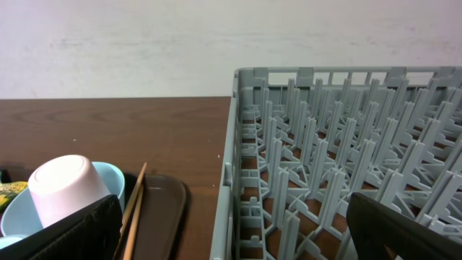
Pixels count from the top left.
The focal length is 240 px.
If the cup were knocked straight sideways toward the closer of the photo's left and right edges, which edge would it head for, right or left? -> left
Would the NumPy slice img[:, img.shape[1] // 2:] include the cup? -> no
